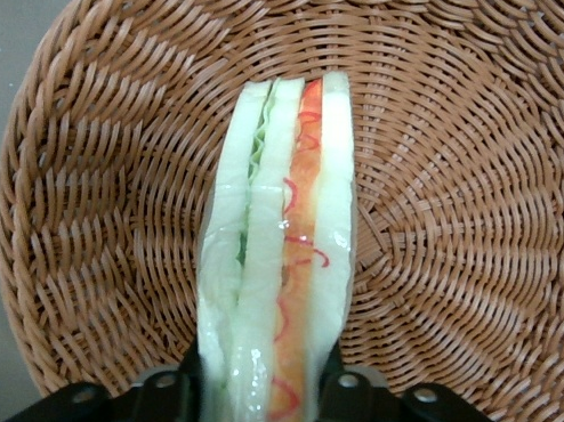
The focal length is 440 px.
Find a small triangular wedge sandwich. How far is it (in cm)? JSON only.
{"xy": [279, 268], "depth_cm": 13.8}
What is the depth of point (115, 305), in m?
0.217
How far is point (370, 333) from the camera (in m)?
0.227
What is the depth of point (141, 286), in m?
0.227
